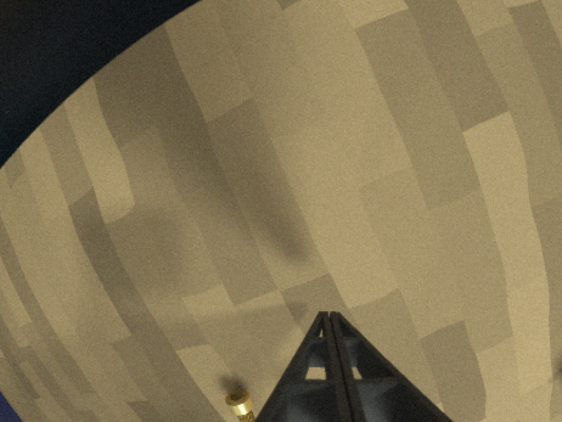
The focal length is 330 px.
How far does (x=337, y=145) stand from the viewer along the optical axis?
0.369 ft

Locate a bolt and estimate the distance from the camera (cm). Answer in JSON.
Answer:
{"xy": [241, 406], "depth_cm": 13.1}

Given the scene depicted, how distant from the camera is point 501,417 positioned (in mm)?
125

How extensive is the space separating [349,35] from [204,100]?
0.192ft

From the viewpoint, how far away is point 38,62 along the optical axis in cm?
14.8

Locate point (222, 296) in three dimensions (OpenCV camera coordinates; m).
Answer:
(-0.025, 0.036, 0.132)

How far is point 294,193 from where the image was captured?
0.118 m

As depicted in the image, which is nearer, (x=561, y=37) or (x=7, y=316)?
(x=561, y=37)

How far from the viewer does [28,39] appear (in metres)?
0.124

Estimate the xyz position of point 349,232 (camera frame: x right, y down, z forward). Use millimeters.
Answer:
(25, 8, 118)

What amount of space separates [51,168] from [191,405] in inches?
5.64

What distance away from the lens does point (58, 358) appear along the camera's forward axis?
0.166m

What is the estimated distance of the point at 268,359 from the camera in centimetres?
13.6

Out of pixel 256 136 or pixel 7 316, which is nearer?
pixel 256 136

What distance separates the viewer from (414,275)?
117 millimetres

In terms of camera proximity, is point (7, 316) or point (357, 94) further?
point (7, 316)

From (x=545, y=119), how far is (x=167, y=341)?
19.4cm

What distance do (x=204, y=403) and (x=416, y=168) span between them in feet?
0.500
